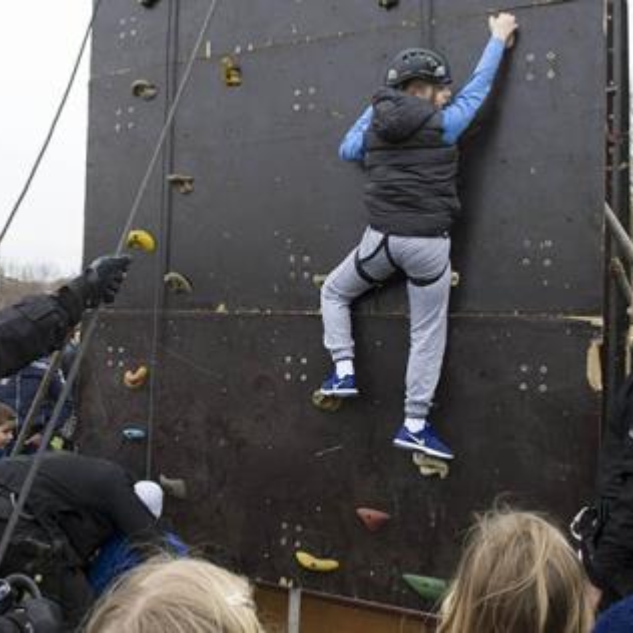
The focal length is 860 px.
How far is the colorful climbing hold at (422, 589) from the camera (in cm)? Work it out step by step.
Edges: (402, 577), (447, 588)
True size ~ 18.0 cm
Size in pixels = sqrt((447 - 402)**2 + (588 - 577)**2) = 46 px
Depth = focal length * true size / size in pixels = 860 * 18.0 / 46 = 336.5 cm
